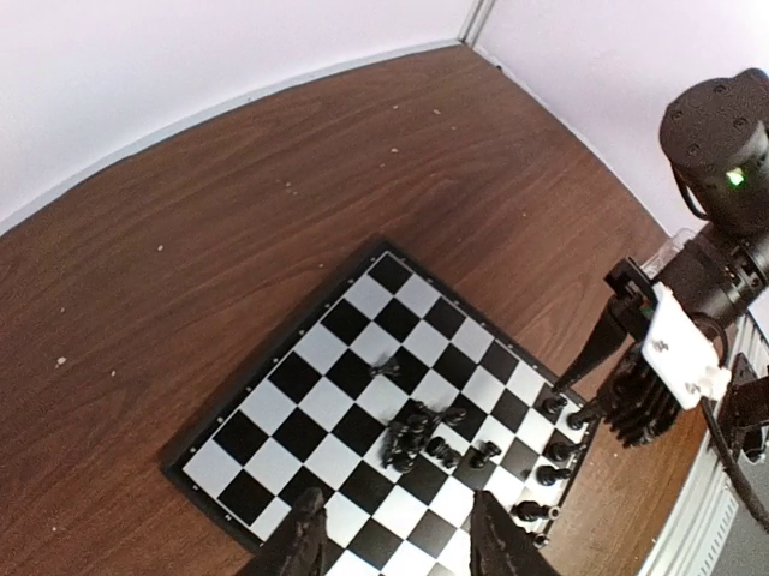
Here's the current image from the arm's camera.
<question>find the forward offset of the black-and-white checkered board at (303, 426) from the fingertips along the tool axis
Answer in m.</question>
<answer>Approximately 0.159 meters.</answer>
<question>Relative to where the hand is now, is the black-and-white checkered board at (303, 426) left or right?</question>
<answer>Left, I think.</answer>
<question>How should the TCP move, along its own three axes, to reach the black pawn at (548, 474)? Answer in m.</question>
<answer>Shift 0.129 meters to the right, 0.179 meters down and 0.160 meters forward.</answer>
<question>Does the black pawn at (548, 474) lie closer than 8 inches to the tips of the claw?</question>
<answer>nope</answer>
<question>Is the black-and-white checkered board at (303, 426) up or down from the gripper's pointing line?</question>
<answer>Go down.</answer>
